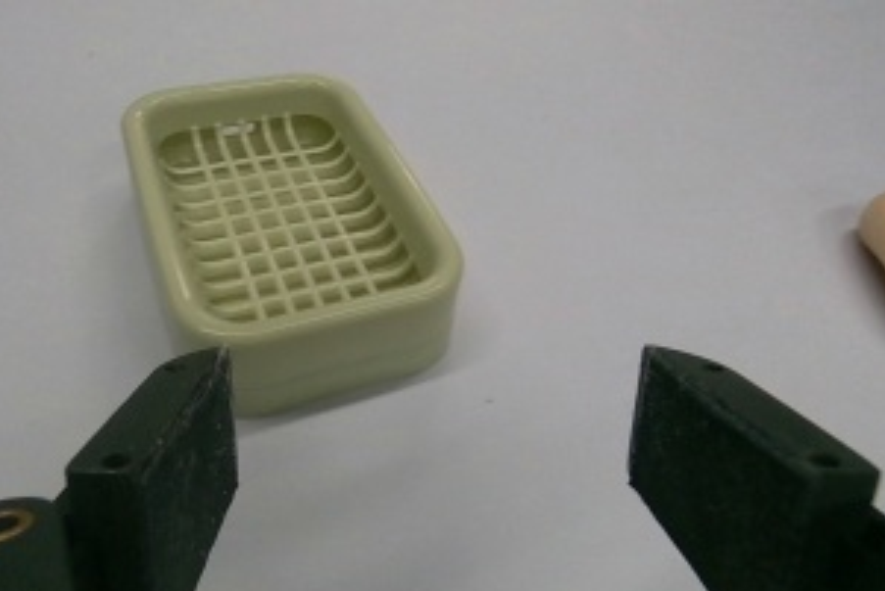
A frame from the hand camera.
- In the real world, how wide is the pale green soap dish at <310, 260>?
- 3.3 in
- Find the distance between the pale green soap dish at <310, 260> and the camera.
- 8.2 in
